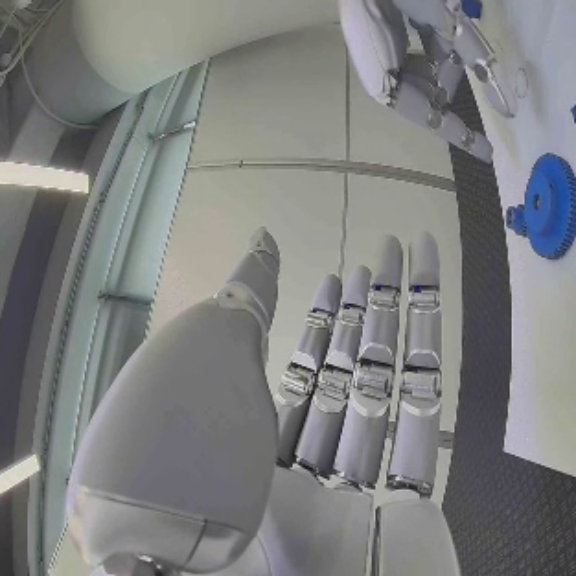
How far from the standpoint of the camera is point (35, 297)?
1.228 metres

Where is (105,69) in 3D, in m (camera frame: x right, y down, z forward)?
(-1.085, -1.182, 1.113)

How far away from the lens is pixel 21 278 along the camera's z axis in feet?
3.788

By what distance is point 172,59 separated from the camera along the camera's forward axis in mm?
1245

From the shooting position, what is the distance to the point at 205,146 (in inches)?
51.11

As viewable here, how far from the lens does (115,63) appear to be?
110.6 cm

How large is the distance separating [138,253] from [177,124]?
949mm

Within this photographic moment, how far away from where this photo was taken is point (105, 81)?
120.1 centimetres

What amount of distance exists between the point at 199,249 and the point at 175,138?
1.127m

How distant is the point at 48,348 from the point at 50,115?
146.5 centimetres

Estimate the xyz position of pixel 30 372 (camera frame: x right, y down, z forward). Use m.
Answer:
(-1.824, 0.443, 1.113)

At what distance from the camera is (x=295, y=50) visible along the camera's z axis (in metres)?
1.290

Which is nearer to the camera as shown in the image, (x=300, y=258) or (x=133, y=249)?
(x=300, y=258)

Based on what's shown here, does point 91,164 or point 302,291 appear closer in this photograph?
point 302,291

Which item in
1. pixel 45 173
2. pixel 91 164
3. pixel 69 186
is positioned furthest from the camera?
pixel 91 164

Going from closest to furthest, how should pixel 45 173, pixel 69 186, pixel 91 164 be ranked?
pixel 45 173 < pixel 69 186 < pixel 91 164

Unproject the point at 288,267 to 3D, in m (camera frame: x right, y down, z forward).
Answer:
(0.000, -0.068, 1.057)

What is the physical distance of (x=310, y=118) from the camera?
3.858 feet

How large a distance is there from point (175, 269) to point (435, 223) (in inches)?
47.98

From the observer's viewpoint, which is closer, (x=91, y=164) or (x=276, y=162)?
(x=276, y=162)

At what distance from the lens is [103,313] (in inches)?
62.84

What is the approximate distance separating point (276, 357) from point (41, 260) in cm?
185.1

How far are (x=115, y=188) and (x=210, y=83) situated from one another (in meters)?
0.975
